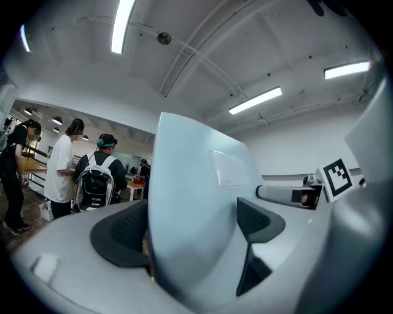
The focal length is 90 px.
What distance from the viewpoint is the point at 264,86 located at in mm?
1713

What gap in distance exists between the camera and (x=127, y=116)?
1.874 m

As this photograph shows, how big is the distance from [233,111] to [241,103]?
28.1 centimetres

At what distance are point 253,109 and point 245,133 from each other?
1.021 meters

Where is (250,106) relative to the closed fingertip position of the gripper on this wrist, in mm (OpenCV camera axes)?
(1260, -1198, 1696)

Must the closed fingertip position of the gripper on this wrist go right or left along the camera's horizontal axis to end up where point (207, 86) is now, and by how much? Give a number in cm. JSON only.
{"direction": "right", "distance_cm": 32.5}

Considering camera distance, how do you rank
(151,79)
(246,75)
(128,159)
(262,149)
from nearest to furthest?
(246,75)
(151,79)
(262,149)
(128,159)

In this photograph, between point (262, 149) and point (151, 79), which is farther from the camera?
point (262, 149)

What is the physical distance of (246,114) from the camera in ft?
9.233

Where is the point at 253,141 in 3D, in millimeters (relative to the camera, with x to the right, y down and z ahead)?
(2125, -527, 3011)

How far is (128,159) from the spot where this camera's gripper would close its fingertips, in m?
7.302

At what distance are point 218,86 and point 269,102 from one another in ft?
5.130

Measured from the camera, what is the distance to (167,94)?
2.461 metres

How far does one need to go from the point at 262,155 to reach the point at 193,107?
2882 mm

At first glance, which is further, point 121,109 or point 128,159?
point 128,159

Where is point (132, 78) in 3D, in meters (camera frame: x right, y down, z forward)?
(-1.815, -2.253, 1.891)

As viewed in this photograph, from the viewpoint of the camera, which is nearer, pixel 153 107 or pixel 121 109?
pixel 121 109

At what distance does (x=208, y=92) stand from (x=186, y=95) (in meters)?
0.699

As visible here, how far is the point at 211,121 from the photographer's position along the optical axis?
3292 mm

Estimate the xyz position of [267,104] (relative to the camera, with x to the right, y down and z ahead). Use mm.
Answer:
(2155, -1523, 2118)

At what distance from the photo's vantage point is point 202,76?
191.4 cm

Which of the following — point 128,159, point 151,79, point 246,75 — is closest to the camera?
point 246,75

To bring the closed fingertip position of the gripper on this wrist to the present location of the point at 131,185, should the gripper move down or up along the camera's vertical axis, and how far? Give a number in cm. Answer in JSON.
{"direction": "down", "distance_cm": 84.1}

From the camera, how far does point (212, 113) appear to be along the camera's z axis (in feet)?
10.149

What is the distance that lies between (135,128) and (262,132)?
12.855ft

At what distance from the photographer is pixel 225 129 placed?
3.713 m

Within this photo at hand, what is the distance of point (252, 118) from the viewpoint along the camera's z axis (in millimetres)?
2849
